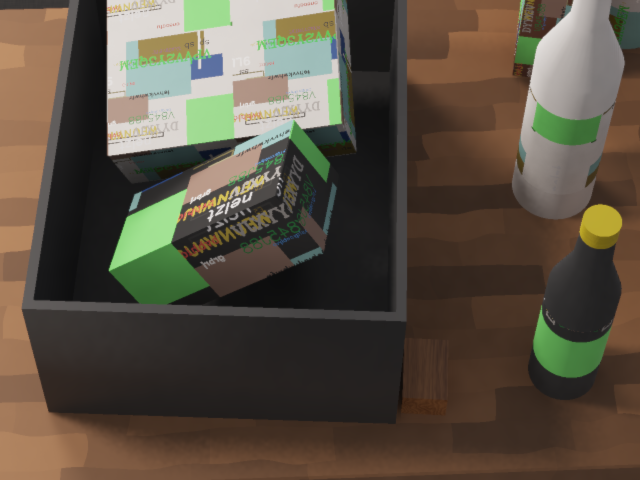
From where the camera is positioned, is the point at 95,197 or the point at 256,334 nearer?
the point at 256,334

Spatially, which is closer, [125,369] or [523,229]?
[125,369]

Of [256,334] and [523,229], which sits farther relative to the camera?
[523,229]

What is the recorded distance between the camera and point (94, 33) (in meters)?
1.557

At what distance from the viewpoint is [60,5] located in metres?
2.603

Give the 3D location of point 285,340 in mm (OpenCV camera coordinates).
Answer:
(-27, 80, 1304)

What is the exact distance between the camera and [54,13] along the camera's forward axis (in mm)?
1675

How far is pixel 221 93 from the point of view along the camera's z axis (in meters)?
1.392

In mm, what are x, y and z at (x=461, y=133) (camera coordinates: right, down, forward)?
(138, -104, 1594)

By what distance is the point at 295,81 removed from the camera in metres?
1.381

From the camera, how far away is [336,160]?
5.152 feet

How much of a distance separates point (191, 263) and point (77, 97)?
229 mm

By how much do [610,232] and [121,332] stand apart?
391 millimetres

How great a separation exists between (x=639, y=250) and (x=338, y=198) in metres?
0.284

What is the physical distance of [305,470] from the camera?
138.9 cm

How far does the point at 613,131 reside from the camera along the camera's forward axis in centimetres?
159.8

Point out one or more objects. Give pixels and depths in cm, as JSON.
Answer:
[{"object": "box", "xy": [228, 221], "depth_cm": 129.6}]

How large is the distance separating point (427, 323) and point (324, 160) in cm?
20.1
